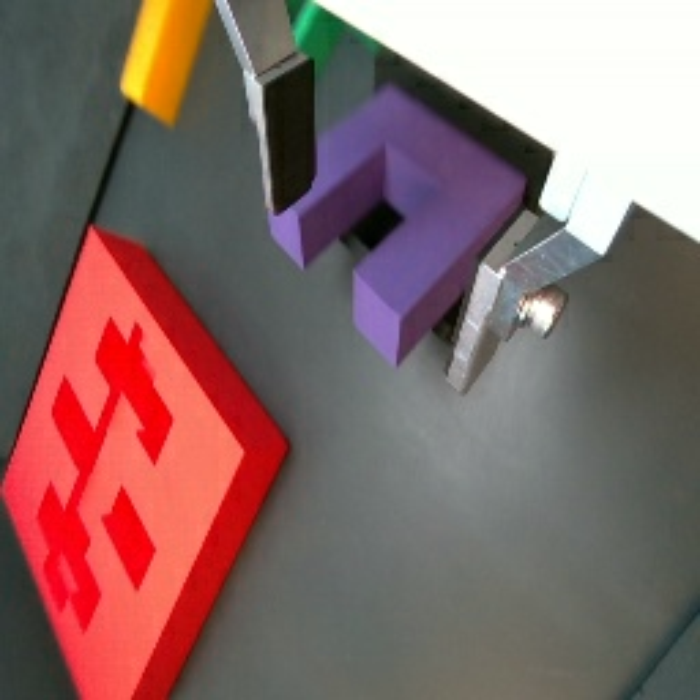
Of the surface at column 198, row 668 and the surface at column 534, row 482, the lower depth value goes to the surface at column 534, row 482.
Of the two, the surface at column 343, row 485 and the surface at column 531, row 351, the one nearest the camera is the surface at column 531, row 351.
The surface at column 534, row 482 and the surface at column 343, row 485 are 125 mm apart.
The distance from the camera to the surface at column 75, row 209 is 457 mm.
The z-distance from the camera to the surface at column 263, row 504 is 335 mm.
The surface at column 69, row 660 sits 358 mm from the camera.
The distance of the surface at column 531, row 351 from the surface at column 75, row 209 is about 463 mm.
